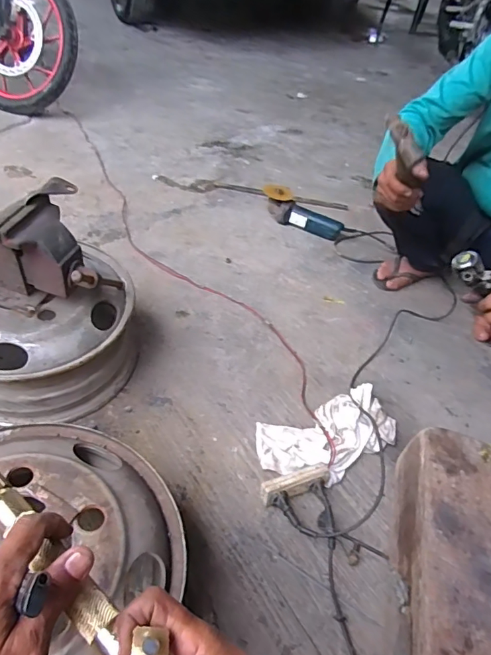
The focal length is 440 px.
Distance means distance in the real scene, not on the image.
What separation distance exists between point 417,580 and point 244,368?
22.36 inches

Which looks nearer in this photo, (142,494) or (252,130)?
(142,494)

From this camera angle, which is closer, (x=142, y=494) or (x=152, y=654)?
(x=152, y=654)

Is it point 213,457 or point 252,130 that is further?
point 252,130

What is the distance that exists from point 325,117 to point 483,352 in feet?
5.79

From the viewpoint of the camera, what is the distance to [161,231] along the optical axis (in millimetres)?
1507

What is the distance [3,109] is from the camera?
80.60 inches

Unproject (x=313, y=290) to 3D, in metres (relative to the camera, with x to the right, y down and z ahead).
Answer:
(0.192, -0.101, 1.345)

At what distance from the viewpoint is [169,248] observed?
1427 mm

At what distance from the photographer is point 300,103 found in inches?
105.36

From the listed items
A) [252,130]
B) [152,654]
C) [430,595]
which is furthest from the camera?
[252,130]

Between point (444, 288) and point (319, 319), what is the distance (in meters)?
0.45

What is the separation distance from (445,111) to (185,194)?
0.92 metres

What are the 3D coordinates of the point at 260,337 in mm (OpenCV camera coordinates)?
(33, 32, 1165)

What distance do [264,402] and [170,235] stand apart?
2.422ft

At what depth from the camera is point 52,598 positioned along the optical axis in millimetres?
251

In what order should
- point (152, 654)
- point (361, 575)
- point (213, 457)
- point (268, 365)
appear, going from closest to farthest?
point (152, 654), point (361, 575), point (213, 457), point (268, 365)

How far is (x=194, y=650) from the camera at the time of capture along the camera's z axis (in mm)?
259

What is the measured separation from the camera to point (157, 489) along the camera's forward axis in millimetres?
631

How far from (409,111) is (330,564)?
38.58 inches

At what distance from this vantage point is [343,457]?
910 mm

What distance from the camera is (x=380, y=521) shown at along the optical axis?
834 mm

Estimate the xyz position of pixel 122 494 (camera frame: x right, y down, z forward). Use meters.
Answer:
(-0.174, 0.235, 0.589)
